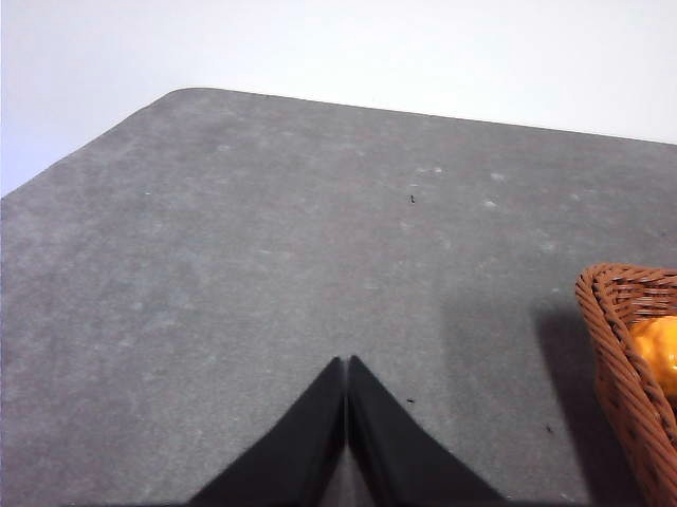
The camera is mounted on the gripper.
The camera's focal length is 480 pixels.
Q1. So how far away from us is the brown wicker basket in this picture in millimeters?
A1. 279 millimeters

